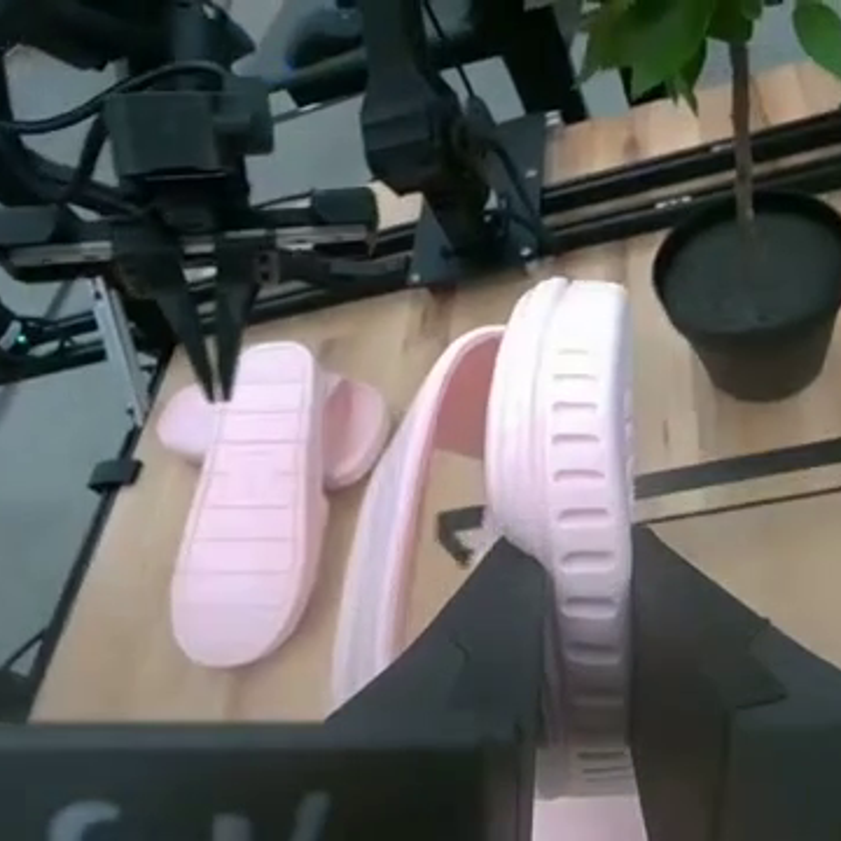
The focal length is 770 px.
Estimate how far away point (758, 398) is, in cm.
52.1
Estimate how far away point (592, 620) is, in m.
0.092
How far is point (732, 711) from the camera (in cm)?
6.1
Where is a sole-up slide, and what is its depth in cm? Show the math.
Position in the image: (255, 529)
Opposite edges: (175, 636), (309, 351)
Size in the image = √((309 - 175)² + (636 - 351)²) = 315 px
True size ≈ 23.2 cm
Distance from the camera = focal length · true size / size in the image = 770 · 23.2 / 315 = 56.7 cm
